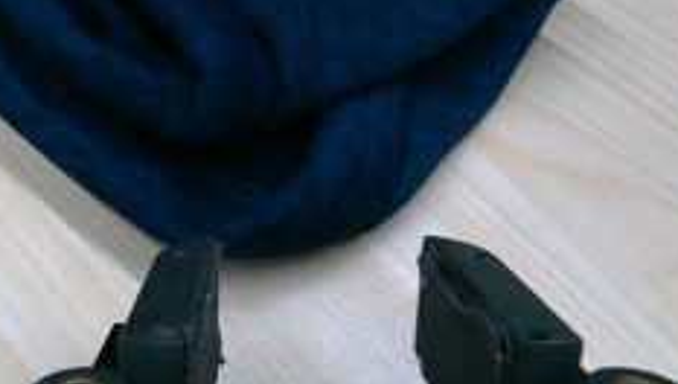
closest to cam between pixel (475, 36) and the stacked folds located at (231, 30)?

The stacked folds located at (231, 30).

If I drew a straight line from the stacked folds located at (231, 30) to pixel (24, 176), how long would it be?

Approx. 67 mm.

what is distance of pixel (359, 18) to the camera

Approx. 164 mm.

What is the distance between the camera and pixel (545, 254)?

Approx. 173 mm.

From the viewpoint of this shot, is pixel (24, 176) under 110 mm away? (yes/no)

No.

